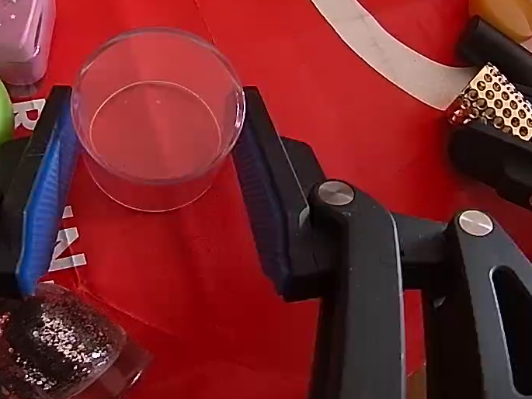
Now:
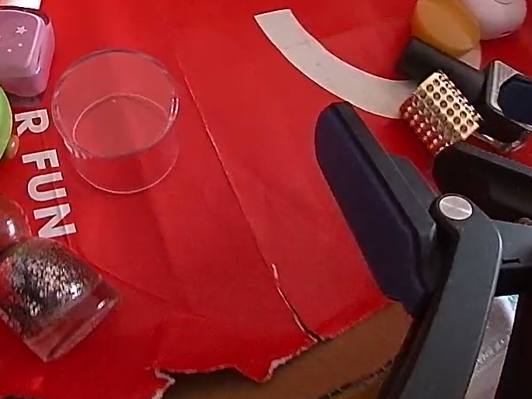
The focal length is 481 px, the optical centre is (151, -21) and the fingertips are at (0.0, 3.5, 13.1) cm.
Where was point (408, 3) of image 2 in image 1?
out of view
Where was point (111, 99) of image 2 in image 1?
[136, 88]
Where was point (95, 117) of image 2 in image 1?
[115, 111]
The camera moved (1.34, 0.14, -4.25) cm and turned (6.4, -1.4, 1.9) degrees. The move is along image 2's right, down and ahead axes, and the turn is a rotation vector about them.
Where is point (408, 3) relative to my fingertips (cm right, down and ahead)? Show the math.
Match in image 1: out of view, so can't triangulate
Depth ≈ 22.9 cm
Right of the camera ≈ 13.7 cm
Down from the camera ≈ 1.3 cm
From the fingertips = (right, down, depth) - fingertips = (13.7, 1.3, 22.9) - (0.0, 3.5, 13.1) = (13.7, -2.2, 9.8) cm
Between the fingers? no
